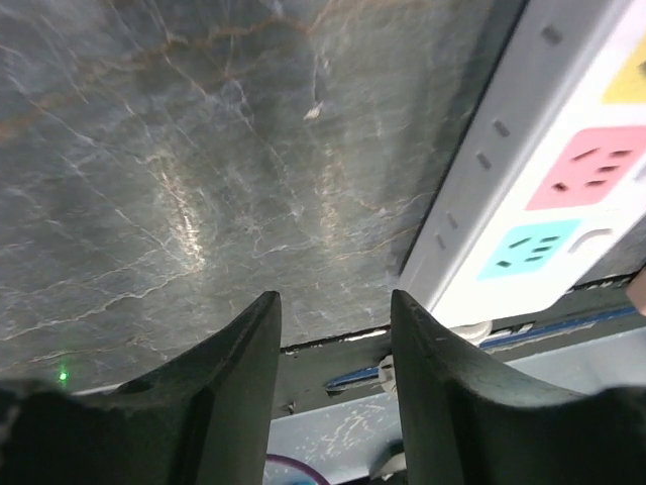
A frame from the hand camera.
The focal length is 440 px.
So how far away from us is the strip near (531, 202) in this picture, in mm? Roughly is fine.
140
Guess how far the spot at (375, 183) is from the lens. Give it in mm. Roughly is fine.
161
What is the depth value of the spot at (576, 126), in mm? Roughly is fine.
116
How far is the spot at (296, 379) from me, looking through this camera, in mm? Roughly is fine.
295
